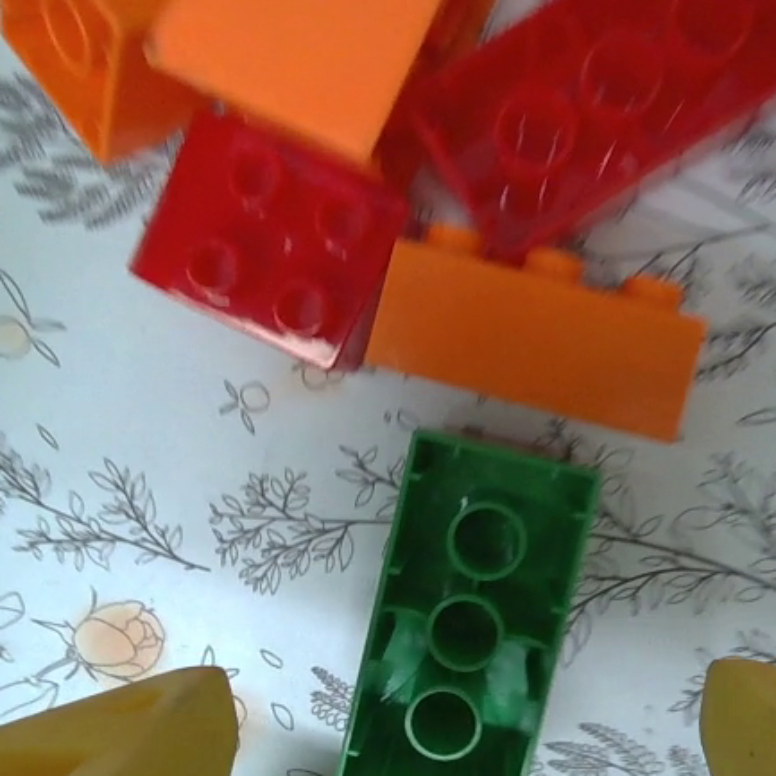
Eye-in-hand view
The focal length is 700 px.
After releasing the orange hollow-side-up brick seen at (314, 67), which way in the camera image should the wrist move to get to the orange lego seen at (524, 336), right or left?
a: right
b: left
-> a
Reading the image from its right edge, does the orange lego seen at (524, 336) come later than the orange hollow-side-up brick seen at (314, 67)?
a: no
b: yes
-> a
